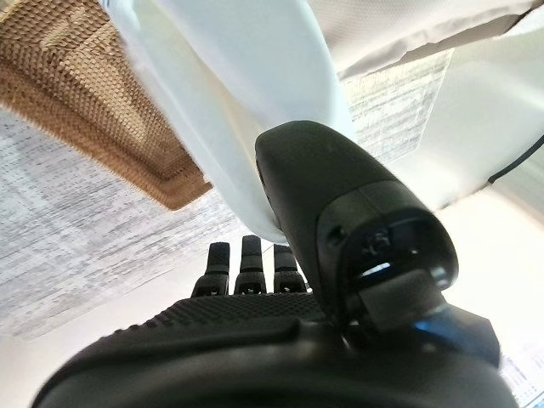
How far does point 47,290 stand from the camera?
1.07 m

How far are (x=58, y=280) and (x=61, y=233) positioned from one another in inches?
10.95

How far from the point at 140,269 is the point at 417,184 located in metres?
1.83

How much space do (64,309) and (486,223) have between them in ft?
9.84

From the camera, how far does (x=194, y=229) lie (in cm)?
120.1

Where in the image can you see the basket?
[94, 111]

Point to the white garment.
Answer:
(247, 94)

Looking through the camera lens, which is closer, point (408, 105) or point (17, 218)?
point (17, 218)

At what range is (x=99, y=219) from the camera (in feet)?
3.11

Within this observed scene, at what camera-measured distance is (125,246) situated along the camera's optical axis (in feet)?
3.58

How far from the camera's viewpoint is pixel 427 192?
6.793 ft

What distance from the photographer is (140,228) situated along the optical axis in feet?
3.47

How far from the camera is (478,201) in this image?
2.40 metres

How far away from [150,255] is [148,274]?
154mm

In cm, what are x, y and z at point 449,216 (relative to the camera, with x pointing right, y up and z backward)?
(161.9, -15.5, -239.2)

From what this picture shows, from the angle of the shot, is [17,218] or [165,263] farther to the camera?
[165,263]

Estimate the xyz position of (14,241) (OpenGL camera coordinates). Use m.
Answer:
(-0.835, -0.140, -0.861)

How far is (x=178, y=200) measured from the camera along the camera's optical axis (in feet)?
2.13
